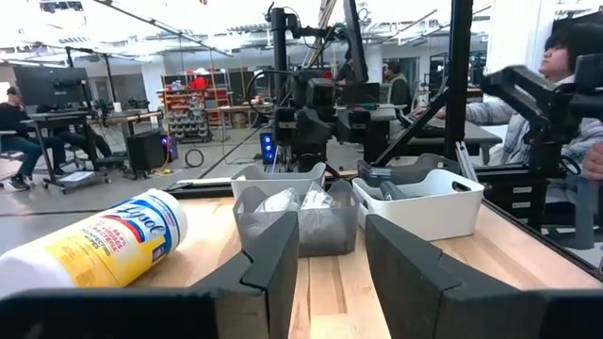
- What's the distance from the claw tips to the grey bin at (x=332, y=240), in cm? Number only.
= 29.1
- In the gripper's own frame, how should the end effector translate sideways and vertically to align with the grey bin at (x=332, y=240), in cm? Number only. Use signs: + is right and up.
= 2.5, -16.1
